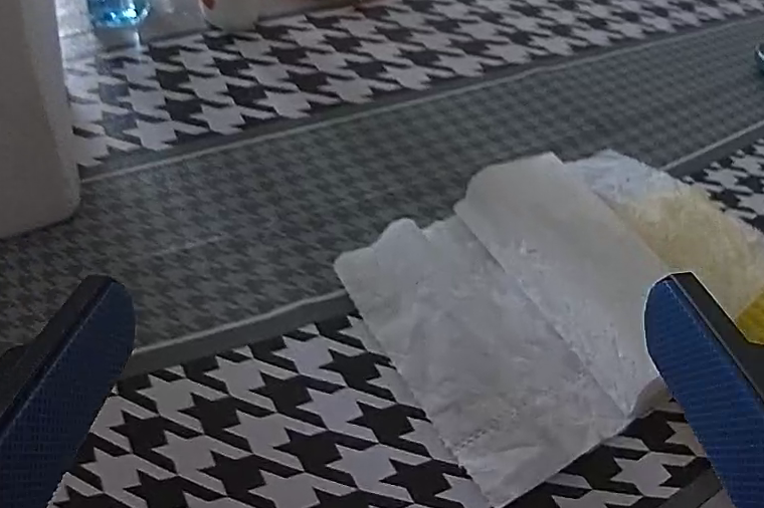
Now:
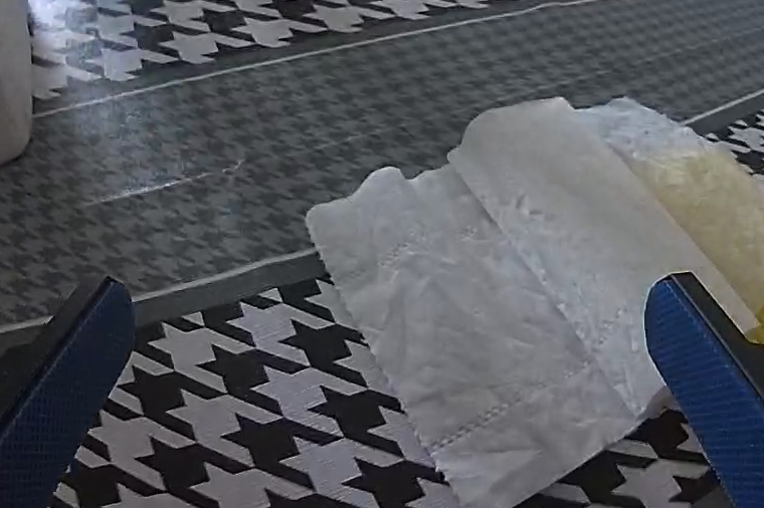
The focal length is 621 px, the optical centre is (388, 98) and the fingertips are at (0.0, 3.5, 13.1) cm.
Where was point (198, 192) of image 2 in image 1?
[238, 245]
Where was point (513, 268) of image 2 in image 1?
[515, 299]
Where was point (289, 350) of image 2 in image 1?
[328, 374]
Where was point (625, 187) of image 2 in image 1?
[609, 226]
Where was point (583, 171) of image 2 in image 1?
[571, 214]
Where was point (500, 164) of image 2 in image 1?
[500, 212]
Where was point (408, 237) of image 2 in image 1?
[424, 277]
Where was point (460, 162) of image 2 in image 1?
[466, 212]
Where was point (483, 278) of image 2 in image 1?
[490, 308]
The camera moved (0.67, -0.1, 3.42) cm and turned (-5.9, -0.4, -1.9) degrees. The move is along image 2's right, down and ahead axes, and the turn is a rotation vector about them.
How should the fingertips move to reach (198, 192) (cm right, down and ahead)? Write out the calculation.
Match in image 1: (238, 245)
Lens distortion: small
Without the rotation = (238, 245) rotated by (5.9, 0.4, 1.9) degrees = (242, 174)
Disparity in x = 242 − 198 = 44 px
Pixels from centre = 242 − 388 = -146 px
Depth = (focal length × move right − pixels from centre × move ahead) / disparity = (621 × 0.67 − (-146) × 3.42) / 44 = (416.07 − (-499.32)) / 44 = 915.39 / 44 = 20.8 cm
Right of the camera ≈ -6.6 cm
Down from the camera ≈ 3.3 cm
From the fingertips = (right, down, depth) − fingertips = (-6.6, 3.3, 20.8) − (0.0, 3.5, 13.1) = (-6.6, -0.2, 7.7) cm
Between the fingers? no
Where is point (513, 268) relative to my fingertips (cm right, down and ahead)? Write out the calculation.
Match in image 1: (515, 299)
Lens distortion: too large to triangulate
Estimated depth ≈ 18.4 cm
Right of the camera ≈ 3.9 cm
Down from the camera ≈ 5.3 cm
From the fingertips = (right, down, depth) − fingertips = (3.9, 5.3, 18.4) − (0.0, 3.5, 13.1) = (3.9, 1.8, 5.3) cm
Between the fingers? no
